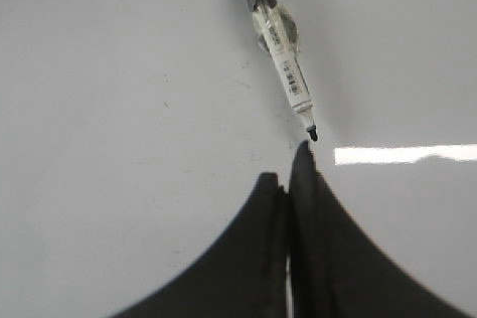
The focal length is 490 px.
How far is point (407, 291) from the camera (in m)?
0.07
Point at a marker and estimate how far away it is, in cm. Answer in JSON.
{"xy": [277, 56], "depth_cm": 33.0}
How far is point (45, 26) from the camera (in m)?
0.36
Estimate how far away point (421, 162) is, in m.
0.34
